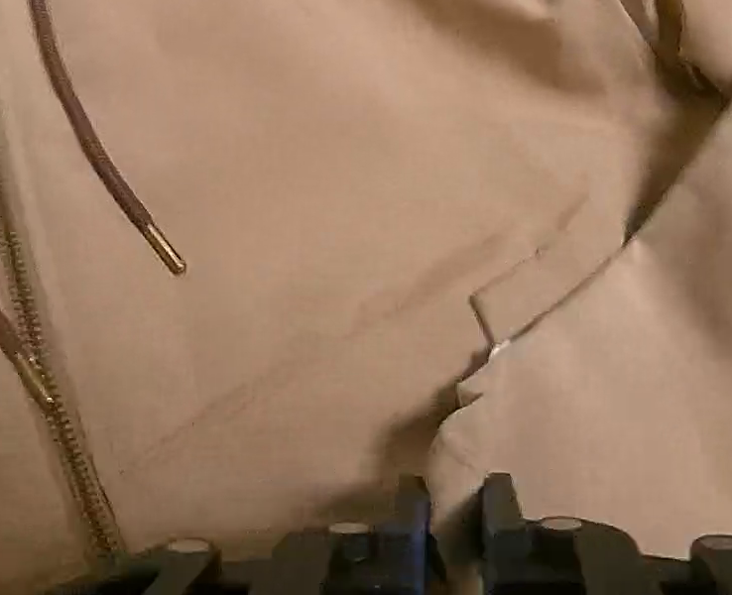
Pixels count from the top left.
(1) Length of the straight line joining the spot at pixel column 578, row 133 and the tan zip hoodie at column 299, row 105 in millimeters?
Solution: Around 94 mm
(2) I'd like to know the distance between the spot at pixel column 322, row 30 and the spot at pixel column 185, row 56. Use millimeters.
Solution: Around 44 mm
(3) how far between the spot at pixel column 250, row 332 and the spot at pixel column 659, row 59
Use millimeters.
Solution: Around 179 mm
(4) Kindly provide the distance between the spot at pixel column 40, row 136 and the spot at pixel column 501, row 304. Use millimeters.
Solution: Around 137 mm
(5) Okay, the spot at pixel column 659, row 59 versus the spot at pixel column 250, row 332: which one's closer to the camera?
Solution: The spot at pixel column 250, row 332
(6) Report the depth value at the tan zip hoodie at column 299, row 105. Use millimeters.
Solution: Around 214 mm
